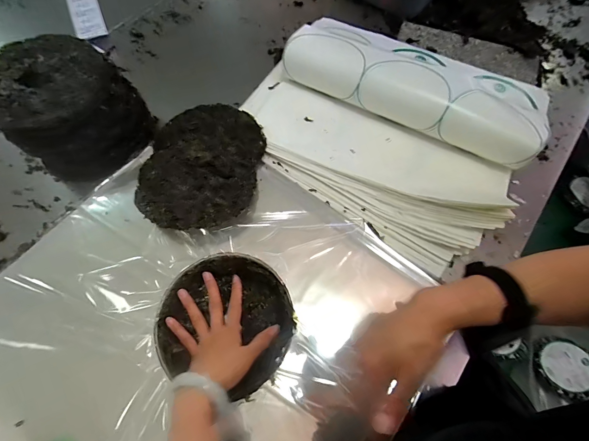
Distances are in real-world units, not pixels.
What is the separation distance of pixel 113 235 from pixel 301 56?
48.5cm

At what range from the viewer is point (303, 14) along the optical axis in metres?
0.78

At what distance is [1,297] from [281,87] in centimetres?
58.9

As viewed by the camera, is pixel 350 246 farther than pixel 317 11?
No

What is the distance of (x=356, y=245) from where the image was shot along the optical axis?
50.2cm

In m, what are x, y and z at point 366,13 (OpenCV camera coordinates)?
(0.180, -0.521, 0.776)

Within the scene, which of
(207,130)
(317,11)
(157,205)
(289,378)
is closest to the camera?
(289,378)

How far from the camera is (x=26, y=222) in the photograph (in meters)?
0.55

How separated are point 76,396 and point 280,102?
59.0 centimetres

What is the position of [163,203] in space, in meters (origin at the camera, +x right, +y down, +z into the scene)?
(-0.207, -0.027, 0.486)

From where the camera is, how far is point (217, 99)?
2.210ft

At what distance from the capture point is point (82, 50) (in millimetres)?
520

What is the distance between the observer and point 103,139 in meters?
0.53

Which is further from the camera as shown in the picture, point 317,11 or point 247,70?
point 317,11

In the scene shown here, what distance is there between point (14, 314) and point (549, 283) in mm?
684

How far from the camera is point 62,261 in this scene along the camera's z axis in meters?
0.48

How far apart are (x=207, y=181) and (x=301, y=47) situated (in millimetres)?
331

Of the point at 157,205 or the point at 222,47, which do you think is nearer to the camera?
the point at 157,205

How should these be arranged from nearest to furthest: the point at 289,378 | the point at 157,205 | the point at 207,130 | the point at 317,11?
the point at 289,378 < the point at 157,205 < the point at 207,130 < the point at 317,11

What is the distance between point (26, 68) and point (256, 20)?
506 millimetres

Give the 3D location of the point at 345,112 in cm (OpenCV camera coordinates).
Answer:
(9.8, -21.0, 60.1)

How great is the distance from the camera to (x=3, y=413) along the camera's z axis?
0.40 meters

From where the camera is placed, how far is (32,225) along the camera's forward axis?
0.54 metres
